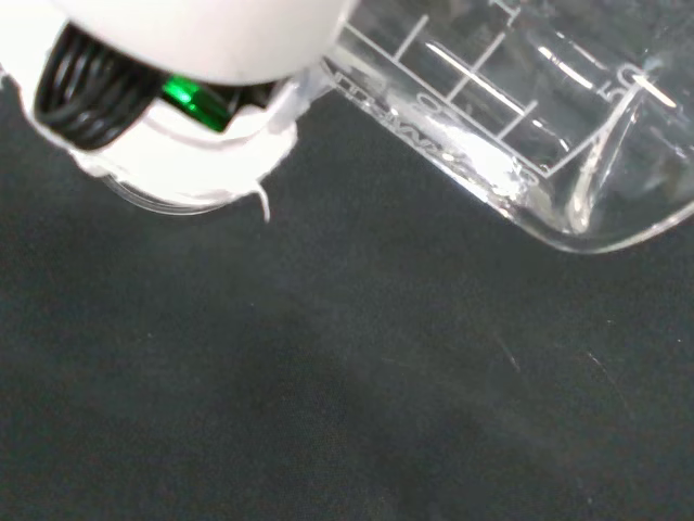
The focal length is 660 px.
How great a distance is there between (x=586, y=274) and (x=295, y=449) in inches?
5.19

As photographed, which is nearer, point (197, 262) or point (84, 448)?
point (84, 448)

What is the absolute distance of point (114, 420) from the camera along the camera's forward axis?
0.20 m

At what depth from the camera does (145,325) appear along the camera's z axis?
0.694 feet

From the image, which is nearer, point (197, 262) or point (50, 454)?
point (50, 454)

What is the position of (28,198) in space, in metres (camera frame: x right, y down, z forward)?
(-0.103, -0.020, 0.214)

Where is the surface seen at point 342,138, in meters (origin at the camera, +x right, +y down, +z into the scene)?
(-0.003, -0.047, 0.251)

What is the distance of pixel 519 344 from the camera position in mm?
243

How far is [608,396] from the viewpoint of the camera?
0.25 meters

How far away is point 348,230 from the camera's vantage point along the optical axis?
0.787ft

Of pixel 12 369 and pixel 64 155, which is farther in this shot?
pixel 64 155

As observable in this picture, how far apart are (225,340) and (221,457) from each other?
0.04 m

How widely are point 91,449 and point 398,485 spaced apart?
0.10 metres

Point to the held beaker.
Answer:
(521, 119)

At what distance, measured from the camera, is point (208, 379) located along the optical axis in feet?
0.69

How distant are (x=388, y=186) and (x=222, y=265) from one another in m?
0.07

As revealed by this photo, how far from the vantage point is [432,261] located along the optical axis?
9.63 inches

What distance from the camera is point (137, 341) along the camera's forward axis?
0.21 meters
